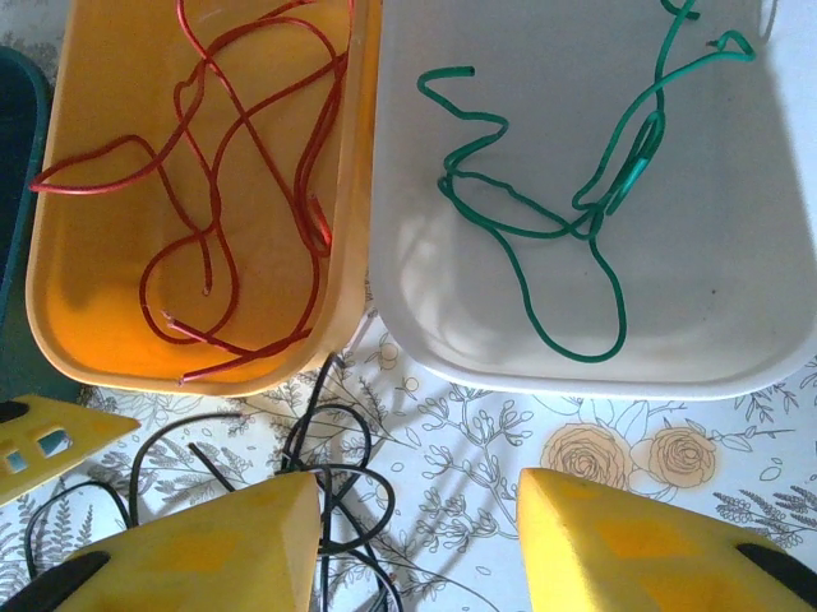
fingertips to the orange bin seen at (125, 56), full move in tool frame pls
Use metres.
=> left by 0.160; up by 0.082; forward by 0.242
How far is the white bin seen at (707, 245) laterally from where the fingertips are in metres?
=> right by 0.133
Could you tell me how far to the left or right the teal bin seen at (27, 372) is from the fingers in metres?
=> left by 0.199
Depth reading at the white bin seen at (707, 245) in metres? Just the number.
=> 0.223
Give me the depth of the teal bin seen at (27, 372). Use metres. Just the number.
=> 0.254
